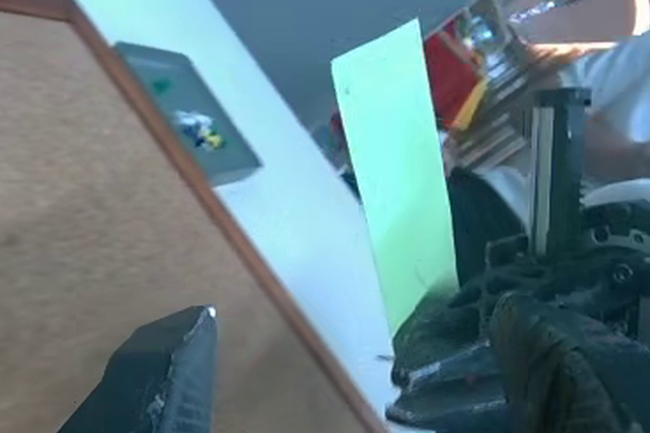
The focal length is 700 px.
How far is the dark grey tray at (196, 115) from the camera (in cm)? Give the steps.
True size ≈ 9.8 cm
Edge pixels: (147, 46), (240, 177)
Size in pixels = √((240 − 147)² + (177 − 46)²) = 161 px
Depth = focal length × true size / size in pixels = 700 × 9.8 / 161 = 42.6 cm
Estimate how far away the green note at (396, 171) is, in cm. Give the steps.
True size ≈ 5.9 cm
Edge pixels: (374, 40), (418, 303)
Size in pixels = √((418 − 374)² + (303 − 40)²) = 267 px
Depth = focal length × true size / size in pixels = 700 × 5.9 / 267 = 15.5 cm
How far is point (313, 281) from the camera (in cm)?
44.7
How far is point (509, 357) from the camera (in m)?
0.10
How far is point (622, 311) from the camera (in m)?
0.17
